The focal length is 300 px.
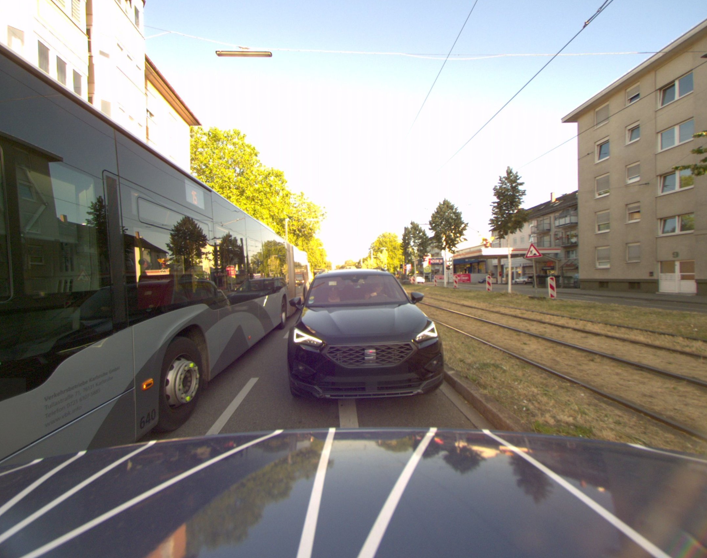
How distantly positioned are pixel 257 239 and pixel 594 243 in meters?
27.8

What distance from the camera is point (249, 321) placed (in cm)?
547

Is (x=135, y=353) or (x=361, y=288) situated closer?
(x=135, y=353)

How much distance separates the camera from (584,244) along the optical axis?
84.5ft

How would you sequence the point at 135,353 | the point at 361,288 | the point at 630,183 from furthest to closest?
1. the point at 630,183
2. the point at 361,288
3. the point at 135,353

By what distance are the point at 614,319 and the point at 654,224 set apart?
50.4 ft

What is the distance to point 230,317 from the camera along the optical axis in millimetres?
4410

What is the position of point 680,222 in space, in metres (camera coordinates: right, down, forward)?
(19.36, -3.38, 19.36)

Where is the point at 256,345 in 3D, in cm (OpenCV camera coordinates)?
(-198, 133, 588)

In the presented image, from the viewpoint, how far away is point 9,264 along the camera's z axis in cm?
146

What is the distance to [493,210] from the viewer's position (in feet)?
58.6

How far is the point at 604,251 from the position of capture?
24063 millimetres

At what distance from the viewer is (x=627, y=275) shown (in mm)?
22255

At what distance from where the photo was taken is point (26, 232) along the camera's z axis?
157 centimetres

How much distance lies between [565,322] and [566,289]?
68.1 ft

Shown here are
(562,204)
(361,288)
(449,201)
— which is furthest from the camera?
(562,204)

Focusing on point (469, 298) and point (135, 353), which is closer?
point (135, 353)

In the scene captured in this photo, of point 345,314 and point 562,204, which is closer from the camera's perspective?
point 345,314

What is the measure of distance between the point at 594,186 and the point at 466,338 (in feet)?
81.7

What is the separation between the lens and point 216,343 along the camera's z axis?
3.94 m

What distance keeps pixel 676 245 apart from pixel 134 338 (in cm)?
2715

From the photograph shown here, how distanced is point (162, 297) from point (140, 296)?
241 mm

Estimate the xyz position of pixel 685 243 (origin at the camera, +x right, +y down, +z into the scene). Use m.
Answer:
(19.22, -2.08, 18.98)
